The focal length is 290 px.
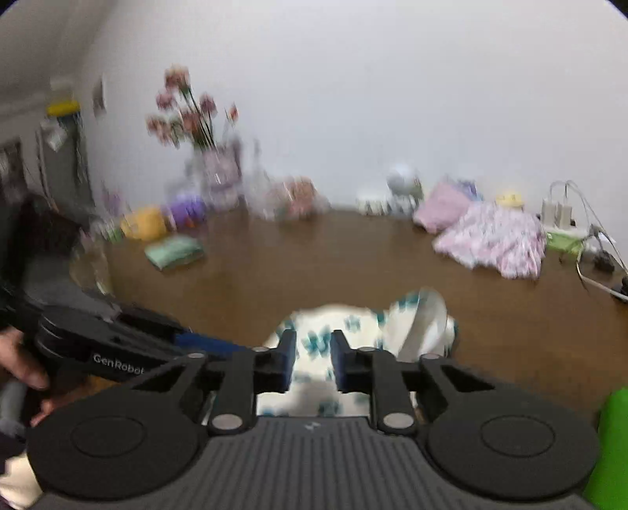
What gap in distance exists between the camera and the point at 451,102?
1.890 feet

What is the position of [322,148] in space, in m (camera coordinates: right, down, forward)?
(0.019, -0.355, 0.834)

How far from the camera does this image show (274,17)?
703 mm

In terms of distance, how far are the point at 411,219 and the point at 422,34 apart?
1.619ft

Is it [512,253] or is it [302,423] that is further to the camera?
[512,253]

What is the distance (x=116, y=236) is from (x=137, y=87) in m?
1.086

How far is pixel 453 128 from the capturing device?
23.67 inches

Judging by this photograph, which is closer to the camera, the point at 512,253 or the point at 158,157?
the point at 512,253

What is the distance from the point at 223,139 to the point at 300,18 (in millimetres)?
547

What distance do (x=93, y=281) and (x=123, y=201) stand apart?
1811 mm

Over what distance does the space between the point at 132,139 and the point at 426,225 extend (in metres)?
1.802

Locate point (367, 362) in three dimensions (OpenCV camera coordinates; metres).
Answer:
(0.018, 0.034, 0.099)

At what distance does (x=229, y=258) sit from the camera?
0.562m

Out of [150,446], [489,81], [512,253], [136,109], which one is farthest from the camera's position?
[136,109]

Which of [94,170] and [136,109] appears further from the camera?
[94,170]

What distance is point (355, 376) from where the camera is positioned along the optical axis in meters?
0.096

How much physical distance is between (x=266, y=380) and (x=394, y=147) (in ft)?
2.456

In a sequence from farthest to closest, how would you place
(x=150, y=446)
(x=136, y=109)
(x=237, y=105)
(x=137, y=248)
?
1. (x=136, y=109)
2. (x=237, y=105)
3. (x=137, y=248)
4. (x=150, y=446)

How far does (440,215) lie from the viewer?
58.2cm

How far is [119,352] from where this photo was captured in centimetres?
10.5

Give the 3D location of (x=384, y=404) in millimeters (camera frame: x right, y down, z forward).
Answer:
(16, 33, 62)

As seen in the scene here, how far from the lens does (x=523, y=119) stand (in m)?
0.486

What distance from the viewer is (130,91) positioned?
1315mm
